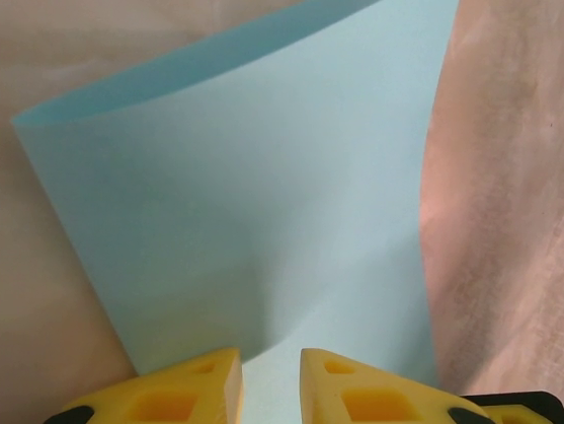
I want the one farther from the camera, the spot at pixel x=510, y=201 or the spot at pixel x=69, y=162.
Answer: The spot at pixel x=510, y=201
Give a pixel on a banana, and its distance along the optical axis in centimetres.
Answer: I can't see the banana here.
